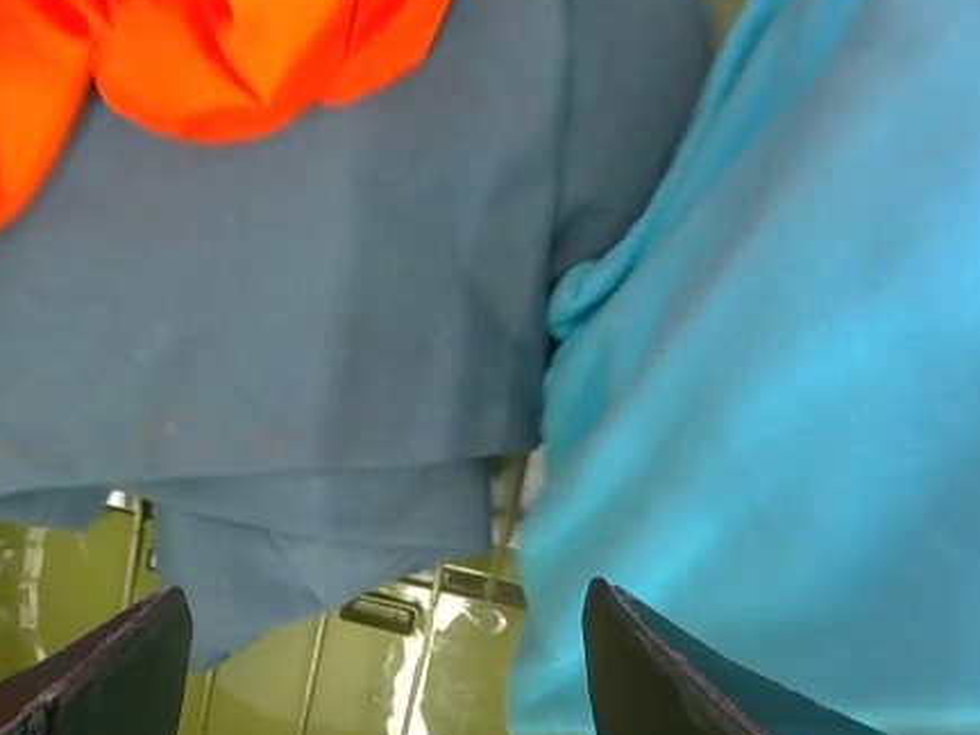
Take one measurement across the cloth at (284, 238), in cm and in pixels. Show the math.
Real span ≈ 12.6 cm
Edges: (74, 139), (542, 359)
Span in the image = sqrt((542 - 74)^2 + (359 - 139)^2) = 517 px
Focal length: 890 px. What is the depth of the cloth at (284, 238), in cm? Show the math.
Depth = focal length * real span / span in the image = 890 * 12.6 / 517 = 21.7 cm
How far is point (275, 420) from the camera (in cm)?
22.0
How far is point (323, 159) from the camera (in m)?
0.206
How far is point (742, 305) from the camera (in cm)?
15.4
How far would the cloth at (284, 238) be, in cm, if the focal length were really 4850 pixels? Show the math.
Depth = focal length * real span / span in the image = 4850 * 12.6 / 517 = 118.2 cm
